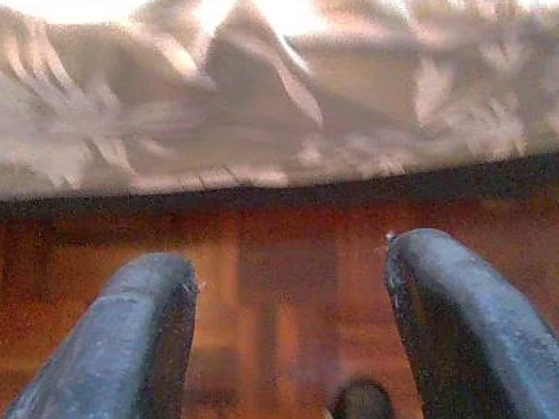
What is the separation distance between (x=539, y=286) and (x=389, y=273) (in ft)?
2.178

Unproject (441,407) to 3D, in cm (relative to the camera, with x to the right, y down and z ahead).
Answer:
(2.5, 3.0, 8.0)

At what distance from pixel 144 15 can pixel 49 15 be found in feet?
0.180

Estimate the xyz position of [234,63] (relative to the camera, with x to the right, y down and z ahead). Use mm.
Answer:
(-29, -90, 339)

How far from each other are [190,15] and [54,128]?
0.156 meters

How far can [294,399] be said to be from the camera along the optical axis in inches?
27.21

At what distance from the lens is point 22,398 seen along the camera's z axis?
2.36 inches

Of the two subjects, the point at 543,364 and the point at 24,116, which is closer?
the point at 543,364

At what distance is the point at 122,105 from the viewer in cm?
37.6

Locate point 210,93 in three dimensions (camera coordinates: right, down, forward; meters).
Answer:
(-0.047, -0.078, 0.366)

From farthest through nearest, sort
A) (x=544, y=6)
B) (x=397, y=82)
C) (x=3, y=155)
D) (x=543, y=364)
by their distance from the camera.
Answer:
(x=3, y=155)
(x=397, y=82)
(x=544, y=6)
(x=543, y=364)

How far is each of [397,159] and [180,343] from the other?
0.425m

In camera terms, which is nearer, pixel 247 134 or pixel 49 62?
pixel 49 62

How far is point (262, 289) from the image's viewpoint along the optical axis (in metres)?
0.713

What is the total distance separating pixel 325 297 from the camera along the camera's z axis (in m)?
0.704

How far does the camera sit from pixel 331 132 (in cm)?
42.5

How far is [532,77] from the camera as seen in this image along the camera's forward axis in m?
0.372

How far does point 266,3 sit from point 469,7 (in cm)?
11.7

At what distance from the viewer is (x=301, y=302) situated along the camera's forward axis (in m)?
0.706

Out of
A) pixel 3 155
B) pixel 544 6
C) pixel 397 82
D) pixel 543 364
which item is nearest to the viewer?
pixel 543 364

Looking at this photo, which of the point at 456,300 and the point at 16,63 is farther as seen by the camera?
the point at 16,63

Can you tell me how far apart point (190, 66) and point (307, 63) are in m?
0.073

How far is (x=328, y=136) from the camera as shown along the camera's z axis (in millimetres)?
432
